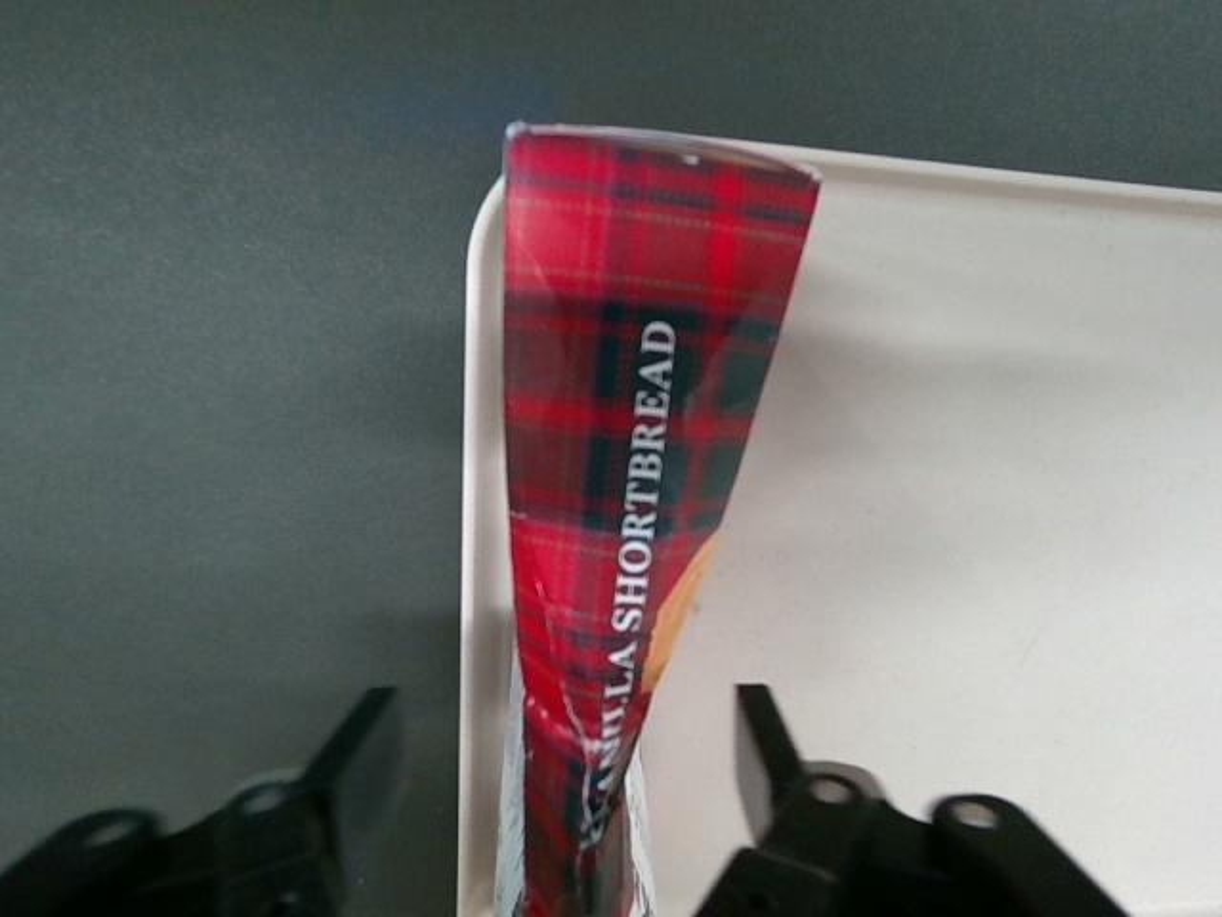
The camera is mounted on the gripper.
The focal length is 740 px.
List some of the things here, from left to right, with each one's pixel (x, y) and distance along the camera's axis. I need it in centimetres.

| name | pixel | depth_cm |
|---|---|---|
| red plaid shortbread package | [650, 277] | 8.6 |
| white plastic tray | [972, 532] | 23.2 |

